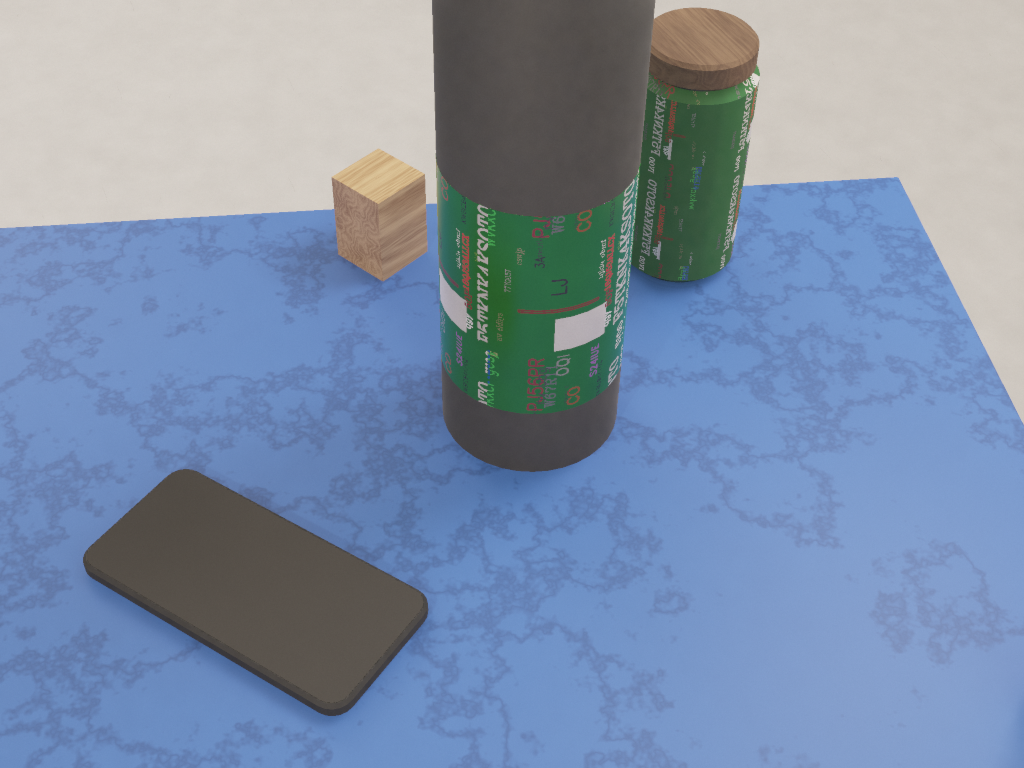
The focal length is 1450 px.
the jar seen at (x=694, y=142) distance from viewpoint:
28.9 in.
the phone seen at (x=258, y=590) compared to the block seen at (x=380, y=214), nearer:
The phone.
closest to lens, the point at (x=761, y=167) or the point at (x=406, y=621):
The point at (x=406, y=621).
the point at (x=345, y=234) depth:
31.6 in.
the point at (x=426, y=161) or the point at (x=409, y=220) in front:
The point at (x=409, y=220).
